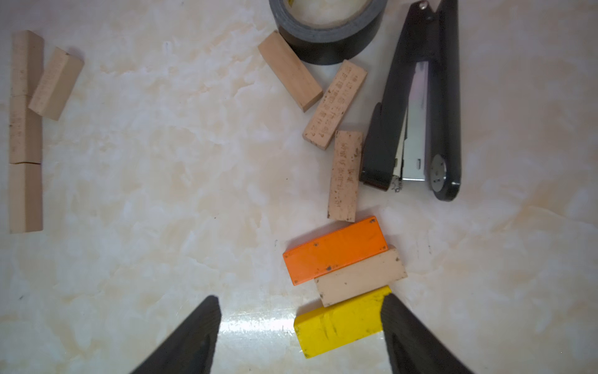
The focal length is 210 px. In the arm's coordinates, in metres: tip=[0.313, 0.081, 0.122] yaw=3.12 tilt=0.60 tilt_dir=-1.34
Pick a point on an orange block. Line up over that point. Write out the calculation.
Orange block: at (334, 250)
Spot straight below the gripper: (315, 261)
Offset right in the image ~ 0.017 m
Offset up in the image ~ 0.009 m
Image right, in the arm's axes = (cos(yaw), sin(yaw)) = (cos(3.12), sin(3.12)) = (-1.000, 0.022)
Image up, in the arm's axes = (-sin(yaw), cos(yaw)) = (-0.022, -1.000)
Move = offset right * image right + offset up * image up = 0.017 * (-1.000, 0.022) + 0.009 * (-0.022, -1.000) = (-0.017, -0.009) m
New position = tip + move = (0.313, 0.081) + (-0.017, -0.009) = (0.296, 0.072) m
Distance to move = sqrt((-0.017)**2 + (-0.009)**2) = 0.019 m
Already lined up (within 0.02 m)? 0.019 < 0.02, so yes
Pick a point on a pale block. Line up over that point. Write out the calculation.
Pale block: at (360, 278)
Spot straight below the gripper: (315, 261)
Offset right in the image ~ 0.038 m
Offset up in the image ~ -0.011 m
Image right, in the arm's axes = (cos(yaw), sin(yaw)) = (cos(3.12), sin(3.12)) = (-1.000, 0.022)
Image up, in the arm's axes = (-sin(yaw), cos(yaw)) = (-0.022, -1.000)
Move = offset right * image right + offset up * image up = 0.038 * (-1.000, 0.022) + (-0.011) * (-0.022, -1.000) = (-0.038, 0.012) m
New position = tip + move = (0.313, 0.081) + (-0.038, 0.012) = (0.275, 0.093) m
Distance to move = sqrt((-0.038)**2 + 0.012**2) = 0.040 m
Already lined up (within 0.02 m)? 0.040 >= 0.02, so no
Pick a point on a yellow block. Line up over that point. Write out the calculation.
Yellow block: at (339, 327)
Spot straight below the gripper: (315, 261)
Offset right in the image ~ 0.020 m
Offset up in the image ~ -0.051 m
Image right, in the arm's axes = (cos(yaw), sin(yaw)) = (cos(3.12), sin(3.12)) = (-1.000, 0.022)
Image up, in the arm's axes = (-sin(yaw), cos(yaw)) = (-0.022, -1.000)
Move = offset right * image right + offset up * image up = 0.020 * (-1.000, 0.022) + (-0.051) * (-0.022, -1.000) = (-0.019, 0.051) m
New position = tip + move = (0.313, 0.081) + (-0.019, 0.051) = (0.294, 0.132) m
Distance to move = sqrt((-0.019)**2 + 0.051**2) = 0.054 m
Already lined up (within 0.02 m)? 0.054 >= 0.02, so no
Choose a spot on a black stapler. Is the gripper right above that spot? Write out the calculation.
Black stapler: at (420, 106)
Spot straight below the gripper: (315, 261)
Offset right in the image ~ 0.086 m
Offset up in the image ~ 0.121 m
Image right, in the arm's axes = (cos(yaw), sin(yaw)) = (cos(3.12), sin(3.12)) = (-1.000, 0.022)
Image up, in the arm's axes = (-sin(yaw), cos(yaw)) = (-0.022, -1.000)
Move = offset right * image right + offset up * image up = 0.086 * (-1.000, 0.022) + 0.121 * (-0.022, -1.000) = (-0.089, -0.119) m
New position = tip + move = (0.313, 0.081) + (-0.089, -0.119) = (0.224, -0.038) m
Distance to move = sqrt((-0.089)**2 + (-0.119)**2) = 0.149 m
Lined up (within 0.02 m)? 0.149 >= 0.02, so no
